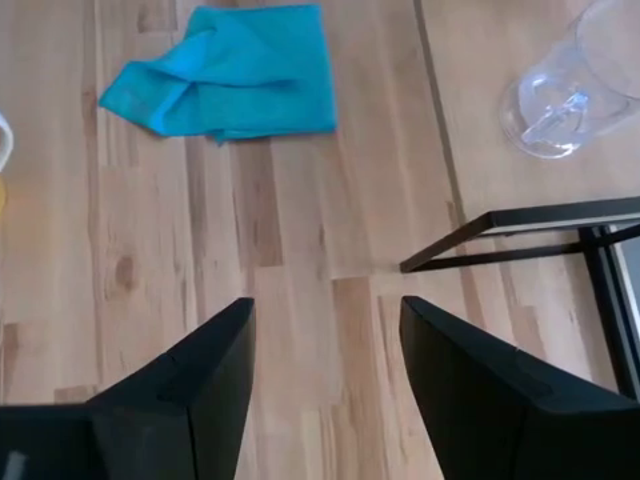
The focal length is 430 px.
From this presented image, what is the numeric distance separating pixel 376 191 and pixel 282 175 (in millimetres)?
100

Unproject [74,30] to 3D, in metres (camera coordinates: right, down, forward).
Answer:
(-0.265, -0.227, 0.447)

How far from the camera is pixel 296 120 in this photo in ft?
1.470

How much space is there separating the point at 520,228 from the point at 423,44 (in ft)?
0.526

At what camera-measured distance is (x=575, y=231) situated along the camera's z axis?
47.5 cm

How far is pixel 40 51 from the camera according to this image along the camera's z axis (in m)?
0.437

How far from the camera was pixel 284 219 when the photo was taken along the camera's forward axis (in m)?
0.436

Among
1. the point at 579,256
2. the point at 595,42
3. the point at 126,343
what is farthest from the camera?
the point at 579,256

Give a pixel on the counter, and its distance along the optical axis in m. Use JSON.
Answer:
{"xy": [284, 240], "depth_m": 0.431}

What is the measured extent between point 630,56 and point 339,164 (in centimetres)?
24.7

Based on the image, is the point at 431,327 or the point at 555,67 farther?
the point at 555,67

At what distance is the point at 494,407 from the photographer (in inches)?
2.64

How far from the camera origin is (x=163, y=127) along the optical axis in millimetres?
429

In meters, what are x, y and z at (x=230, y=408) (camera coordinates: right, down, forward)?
(-0.017, 0.031, 0.078)

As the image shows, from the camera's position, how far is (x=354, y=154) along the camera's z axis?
0.461 metres

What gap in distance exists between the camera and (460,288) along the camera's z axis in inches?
17.67

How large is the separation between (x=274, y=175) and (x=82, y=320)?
232mm

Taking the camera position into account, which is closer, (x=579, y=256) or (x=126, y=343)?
(x=126, y=343)
